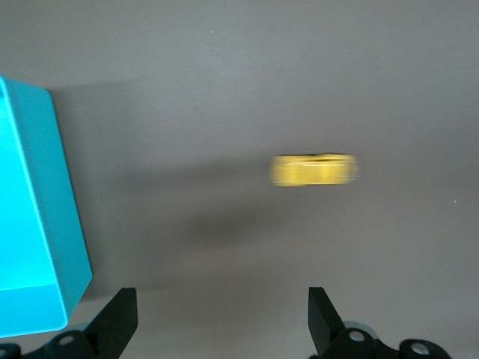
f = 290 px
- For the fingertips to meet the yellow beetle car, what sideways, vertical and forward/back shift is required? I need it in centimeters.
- Travel 14.1 centimeters right, 5.9 centimeters up and 29.1 centimeters forward.
